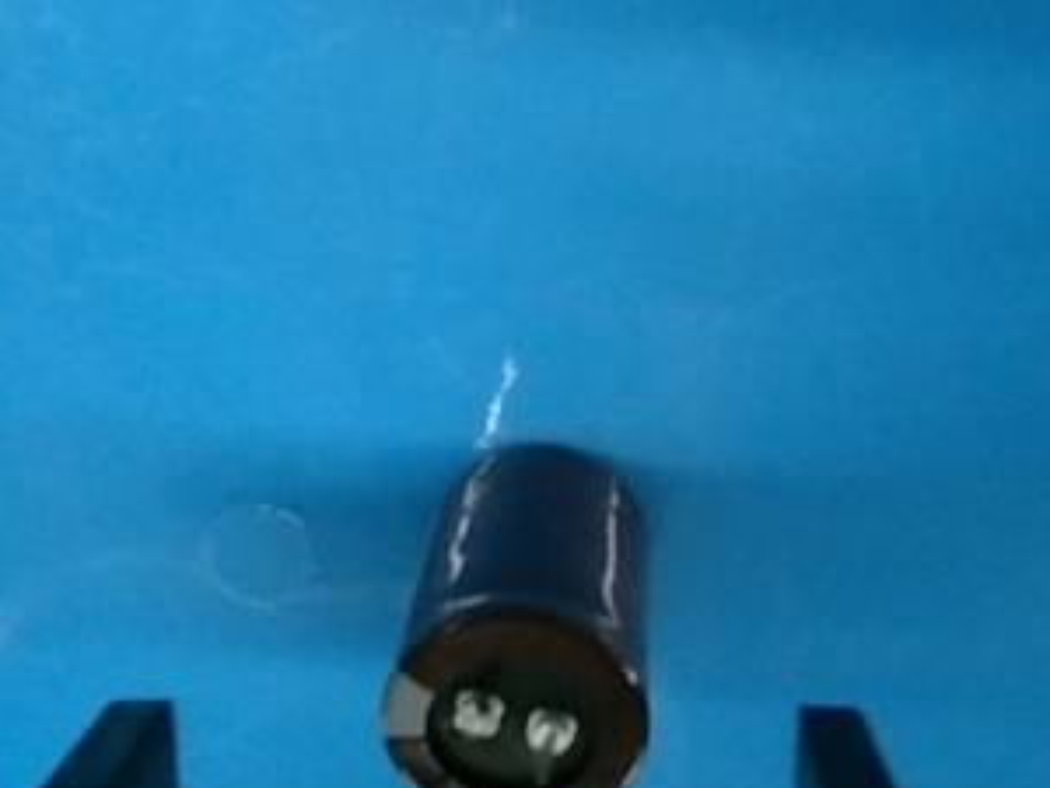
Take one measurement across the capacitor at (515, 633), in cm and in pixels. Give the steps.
True size ≈ 2.8 cm
Opposite edges: (415, 603), (646, 674)
Size in the image = sqrt((646 - 415)^2 + (674 - 603)^2) = 242 px
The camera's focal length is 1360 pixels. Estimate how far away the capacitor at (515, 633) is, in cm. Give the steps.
Depth = focal length * true size / size in the image = 1360 * 2.8 / 242 = 15.7 cm
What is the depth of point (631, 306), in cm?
17.9
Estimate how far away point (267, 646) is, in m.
0.199
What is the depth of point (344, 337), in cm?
18.2
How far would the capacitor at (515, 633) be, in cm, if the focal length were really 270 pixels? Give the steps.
Depth = focal length * true size / size in the image = 270 * 2.8 / 242 = 3.1 cm
